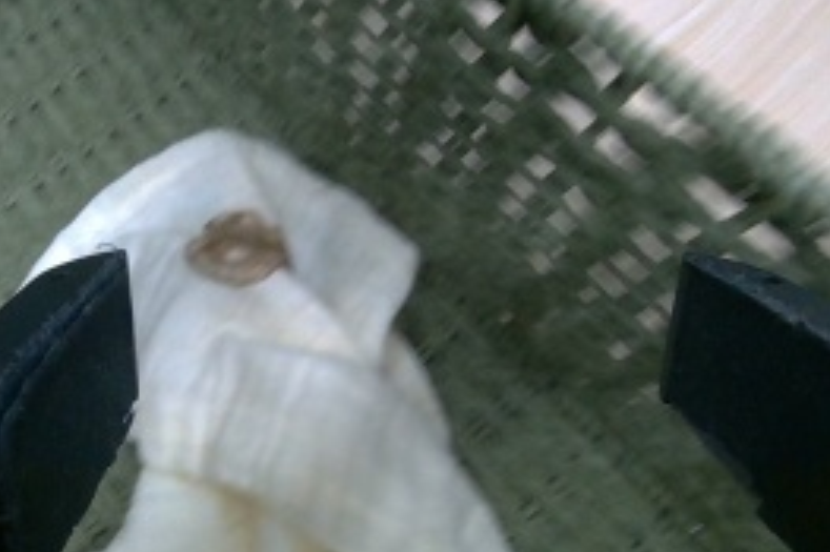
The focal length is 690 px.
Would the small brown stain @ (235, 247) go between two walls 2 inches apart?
yep
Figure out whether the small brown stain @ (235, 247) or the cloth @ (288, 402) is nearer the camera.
The cloth sits closer.
